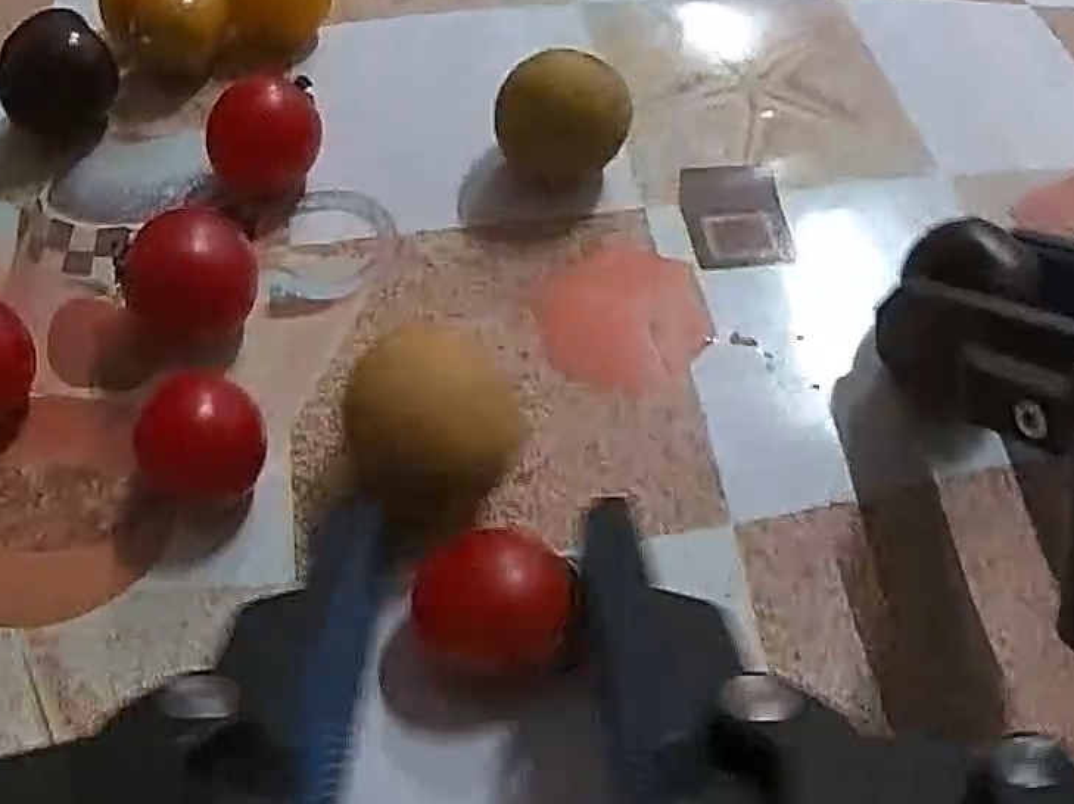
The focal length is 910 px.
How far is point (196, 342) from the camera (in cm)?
15.0
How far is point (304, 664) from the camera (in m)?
0.083
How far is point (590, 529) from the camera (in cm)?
11.3
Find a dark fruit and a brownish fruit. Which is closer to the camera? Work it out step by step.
Dark fruit: at (58, 72), depth ≈ 16.5 cm
Brownish fruit: at (435, 426), depth ≈ 11.7 cm
Compare the depths: 11.7 < 16.5
Closer to the camera: brownish fruit
